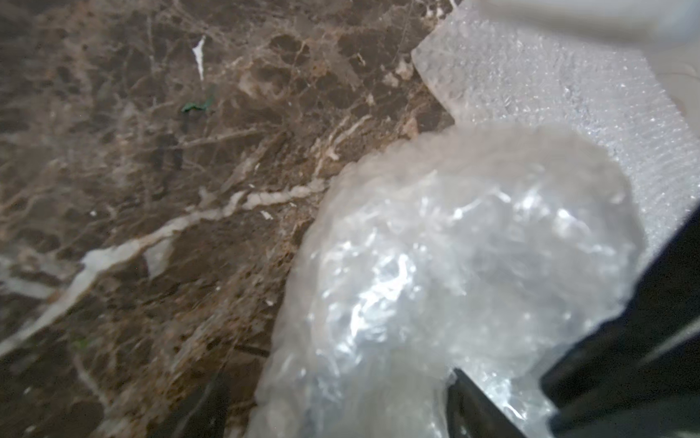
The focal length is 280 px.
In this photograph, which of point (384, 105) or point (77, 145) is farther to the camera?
point (384, 105)

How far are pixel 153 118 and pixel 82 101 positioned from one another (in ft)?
0.069

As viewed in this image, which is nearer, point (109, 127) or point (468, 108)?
point (109, 127)

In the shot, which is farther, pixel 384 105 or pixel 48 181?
pixel 384 105

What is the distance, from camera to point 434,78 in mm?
176

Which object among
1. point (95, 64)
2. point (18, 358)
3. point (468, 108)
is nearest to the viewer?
point (18, 358)

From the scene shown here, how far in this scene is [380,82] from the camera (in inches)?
6.20

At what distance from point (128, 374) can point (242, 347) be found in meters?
0.036

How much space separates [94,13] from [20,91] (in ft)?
0.121

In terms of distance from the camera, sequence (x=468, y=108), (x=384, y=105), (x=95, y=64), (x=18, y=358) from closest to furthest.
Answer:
(x=18, y=358) → (x=95, y=64) → (x=384, y=105) → (x=468, y=108)

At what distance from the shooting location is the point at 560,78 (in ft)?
0.793

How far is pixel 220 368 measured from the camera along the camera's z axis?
0.327 feet

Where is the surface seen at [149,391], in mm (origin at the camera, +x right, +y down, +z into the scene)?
(-67, 54, 89)

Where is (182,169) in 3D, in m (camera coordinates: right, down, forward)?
(-0.064, -0.018, 0.104)

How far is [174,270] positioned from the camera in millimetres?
98

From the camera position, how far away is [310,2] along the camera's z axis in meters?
0.144

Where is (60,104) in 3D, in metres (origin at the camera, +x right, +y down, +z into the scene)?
(-0.098, -0.036, 0.090)

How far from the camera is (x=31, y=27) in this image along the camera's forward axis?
8.9cm

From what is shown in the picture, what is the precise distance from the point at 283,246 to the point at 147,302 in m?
0.051

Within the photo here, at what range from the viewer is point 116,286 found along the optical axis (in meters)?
0.089

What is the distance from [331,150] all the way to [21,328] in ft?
0.403

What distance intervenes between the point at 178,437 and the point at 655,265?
12.8cm

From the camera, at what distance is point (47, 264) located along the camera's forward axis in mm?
82
